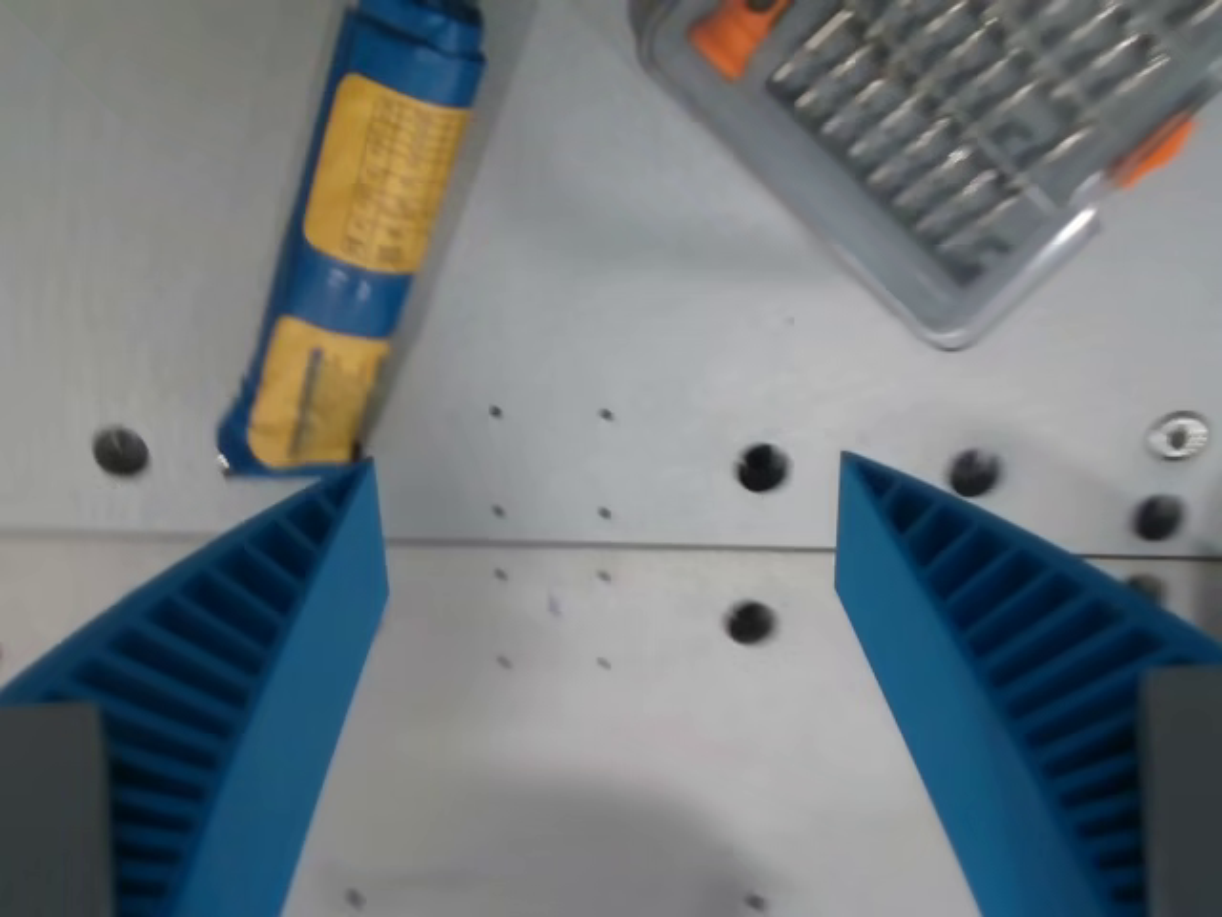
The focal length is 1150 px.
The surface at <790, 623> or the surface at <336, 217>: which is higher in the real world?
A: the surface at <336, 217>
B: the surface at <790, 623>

A: the surface at <336, 217>

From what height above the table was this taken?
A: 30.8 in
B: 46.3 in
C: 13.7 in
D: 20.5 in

C: 13.7 in

